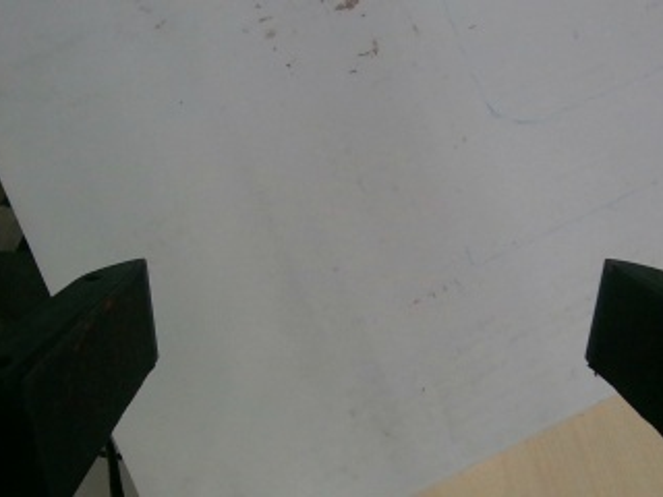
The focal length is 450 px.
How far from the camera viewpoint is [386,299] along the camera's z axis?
0.291 m

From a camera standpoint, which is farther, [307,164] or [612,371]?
[307,164]

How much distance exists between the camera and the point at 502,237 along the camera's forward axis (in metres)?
0.301

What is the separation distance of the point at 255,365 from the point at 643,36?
1.143 feet

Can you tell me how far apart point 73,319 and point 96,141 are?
241 millimetres

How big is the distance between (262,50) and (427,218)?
0.150m

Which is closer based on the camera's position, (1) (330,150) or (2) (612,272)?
(2) (612,272)

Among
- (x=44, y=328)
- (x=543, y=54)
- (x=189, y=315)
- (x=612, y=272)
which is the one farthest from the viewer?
(x=543, y=54)

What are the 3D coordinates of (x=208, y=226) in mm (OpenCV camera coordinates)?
(-76, -14, 278)

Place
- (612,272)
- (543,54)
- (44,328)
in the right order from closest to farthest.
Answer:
(44,328), (612,272), (543,54)

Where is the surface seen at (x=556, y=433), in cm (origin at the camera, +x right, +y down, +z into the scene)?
(16.0, 13.2, 32.0)

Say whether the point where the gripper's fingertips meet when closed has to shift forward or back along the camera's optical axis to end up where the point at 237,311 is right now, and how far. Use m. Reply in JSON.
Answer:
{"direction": "forward", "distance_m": 0.167}

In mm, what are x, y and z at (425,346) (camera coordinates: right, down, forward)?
(61, 64, 294)

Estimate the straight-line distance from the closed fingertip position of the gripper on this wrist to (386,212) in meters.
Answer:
0.183

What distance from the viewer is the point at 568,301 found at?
30.6 centimetres

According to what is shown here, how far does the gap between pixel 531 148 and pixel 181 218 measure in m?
0.234

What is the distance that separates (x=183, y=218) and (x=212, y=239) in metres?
0.022

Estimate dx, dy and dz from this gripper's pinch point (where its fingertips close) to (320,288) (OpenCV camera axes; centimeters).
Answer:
(-1.5, 1.9, 17.3)

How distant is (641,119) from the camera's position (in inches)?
12.38

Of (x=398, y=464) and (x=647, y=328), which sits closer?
(x=647, y=328)

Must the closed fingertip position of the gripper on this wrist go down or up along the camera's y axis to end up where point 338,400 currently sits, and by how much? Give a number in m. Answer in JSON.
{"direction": "down", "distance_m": 0.091}

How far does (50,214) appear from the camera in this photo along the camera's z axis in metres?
0.267

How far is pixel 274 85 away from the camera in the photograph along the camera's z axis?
283mm

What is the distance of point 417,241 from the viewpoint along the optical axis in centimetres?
29.4

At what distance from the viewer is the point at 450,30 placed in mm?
298

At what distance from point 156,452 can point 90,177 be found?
0.568 ft

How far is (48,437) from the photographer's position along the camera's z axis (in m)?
0.060
